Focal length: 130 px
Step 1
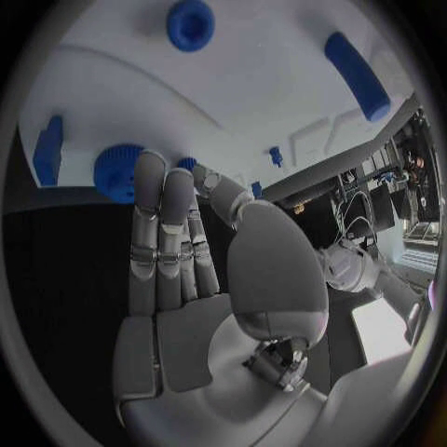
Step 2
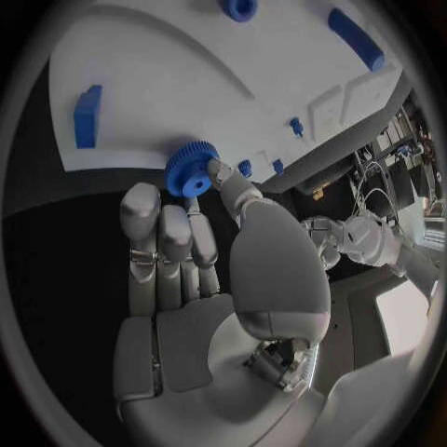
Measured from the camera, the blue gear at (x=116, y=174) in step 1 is 7.4 cm away.
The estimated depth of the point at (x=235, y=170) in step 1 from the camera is 17.4 cm.
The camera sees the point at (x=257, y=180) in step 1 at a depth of 23.8 cm.
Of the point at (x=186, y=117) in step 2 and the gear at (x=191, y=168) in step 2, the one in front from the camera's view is the point at (x=186, y=117) in step 2.
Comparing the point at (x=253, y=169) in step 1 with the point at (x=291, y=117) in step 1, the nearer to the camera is the point at (x=291, y=117) in step 1.
